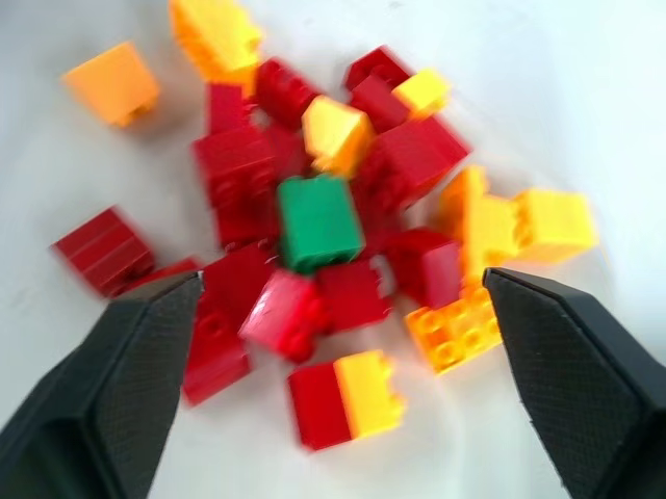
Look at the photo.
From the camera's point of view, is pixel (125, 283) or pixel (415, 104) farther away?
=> Pixel (415, 104)
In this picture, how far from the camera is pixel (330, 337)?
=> 7.3 inches
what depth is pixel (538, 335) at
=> 3.2 inches
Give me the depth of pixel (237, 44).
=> 8.1 inches
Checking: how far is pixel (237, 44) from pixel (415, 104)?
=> 3.8 inches
